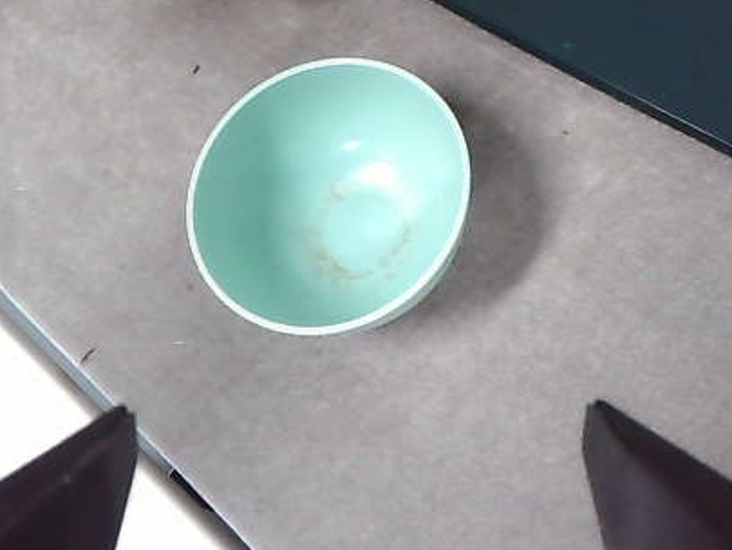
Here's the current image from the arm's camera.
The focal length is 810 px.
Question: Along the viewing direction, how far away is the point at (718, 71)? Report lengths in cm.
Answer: 35.0 centimetres, roughly.

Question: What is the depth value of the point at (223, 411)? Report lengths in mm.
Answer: Around 373 millimetres.

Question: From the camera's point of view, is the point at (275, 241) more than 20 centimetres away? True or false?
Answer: True.

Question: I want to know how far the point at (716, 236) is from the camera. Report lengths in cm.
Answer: Roughly 33.5 centimetres.

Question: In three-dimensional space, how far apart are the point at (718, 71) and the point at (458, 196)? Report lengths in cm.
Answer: Straight line: 13.0 centimetres.

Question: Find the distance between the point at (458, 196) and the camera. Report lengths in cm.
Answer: About 32.5 centimetres.

